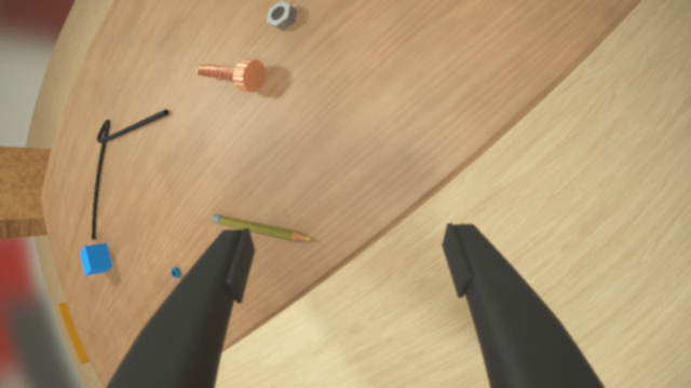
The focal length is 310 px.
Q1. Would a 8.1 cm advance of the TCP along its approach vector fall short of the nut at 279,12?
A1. Yep.

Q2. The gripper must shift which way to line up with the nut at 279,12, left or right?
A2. Left.

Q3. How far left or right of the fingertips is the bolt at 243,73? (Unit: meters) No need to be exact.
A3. Left by 0.07 m.

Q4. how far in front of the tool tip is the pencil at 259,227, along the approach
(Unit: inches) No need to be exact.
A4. ~3 in.

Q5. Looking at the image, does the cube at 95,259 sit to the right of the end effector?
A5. Nope.

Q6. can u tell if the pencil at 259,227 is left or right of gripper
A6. Left.

